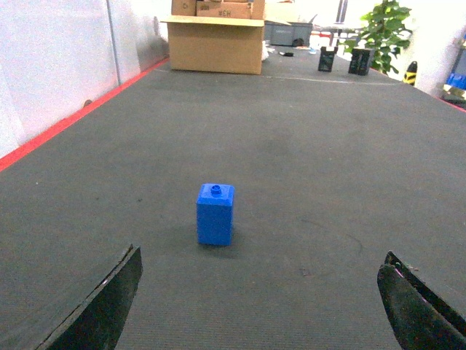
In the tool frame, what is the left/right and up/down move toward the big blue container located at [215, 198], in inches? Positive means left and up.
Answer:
[1.4, -5.3]
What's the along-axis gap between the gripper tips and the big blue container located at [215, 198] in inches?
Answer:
9.1
